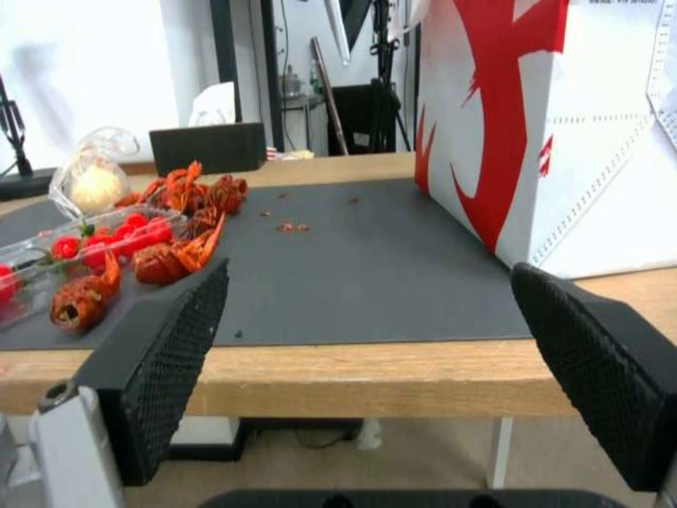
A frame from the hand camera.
Say the depth of point x=656, y=440. No need to be exact. Spell it out. Answer: Sixty-nine millimetres.
What's the camera's distance to point x=577, y=152? No need to be exact. Spell it out. Answer: Two hundred fifty-six millimetres.
If I'm looking through this camera, how far away is point x=562, y=208? No need to be exact. Spell it out. Answer: Two hundred sixty-seven millimetres.
Point x=565, y=454 and point x=544, y=149: which one is nearer to the camera? Answer: Point x=544, y=149.
Could you estimate how far point x=469, y=286 is from the camera? No need to be exact. Spell it out. Answer: Two hundred eighty-seven millimetres.
